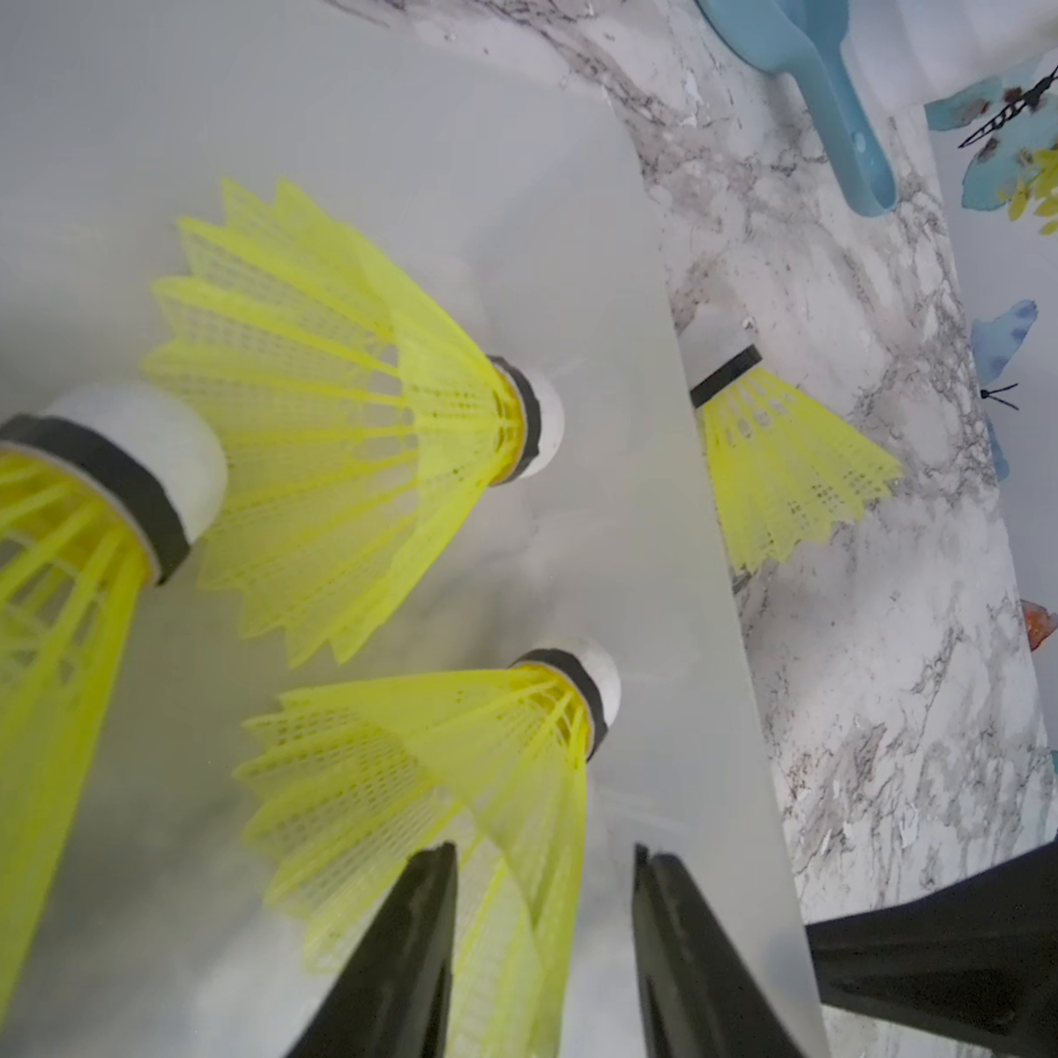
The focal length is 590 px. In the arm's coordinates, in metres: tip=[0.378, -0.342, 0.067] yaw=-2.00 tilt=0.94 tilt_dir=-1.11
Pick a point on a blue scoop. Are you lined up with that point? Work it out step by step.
Blue scoop: at (781, 34)
Spot straight below the gripper: (540, 875)
Offset right in the image ≈ 0.146 m
Offset up in the image ≈ 0.281 m
Image right, in the arm's axes = (cos(yaw), sin(yaw)) = (cos(-2.00), sin(-2.00)) = (-0.416, -0.909)
Image up, in the arm's axes = (-sin(yaw), cos(yaw)) = (0.909, -0.416)
Move = offset right · image right + offset up · image up = 0.146 · (-0.416, -0.909) + 0.281 · (0.909, -0.416) = (0.195, -0.250) m
Target = tip + move = (0.378, -0.342) + (0.195, -0.250) = (0.573, -0.592) m
Length of the move = √(0.195² + (-0.250)²) = 0.317 m
Lined up (within 0.02 m)? 0.317 ≥ 0.02, so no
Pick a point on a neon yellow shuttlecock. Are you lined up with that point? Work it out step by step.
Neon yellow shuttlecock: at (417, 416)
Spot straight below the gripper: (540, 875)
Offset right in the image ≈ -0.025 m
Offset up in the image ≈ 0.068 m
Image right, in the arm's axes = (cos(yaw), sin(yaw)) = (cos(-2.00), sin(-2.00)) = (-0.416, -0.909)
Image up, in the arm's axes = (-sin(yaw), cos(yaw)) = (0.909, -0.416)
Move = offset right · image right + offset up · image up = -0.025 · (-0.416, -0.909) + 0.068 · (0.909, -0.416) = (0.072, -0.006) m
Target = tip + move = (0.378, -0.342) + (0.072, -0.006) = (0.450, -0.348) m
Length of the move = √(0.072² + (-0.006)²) = 0.072 m
Lined up (within 0.02 m)? 0.072 ≥ 0.02, so no
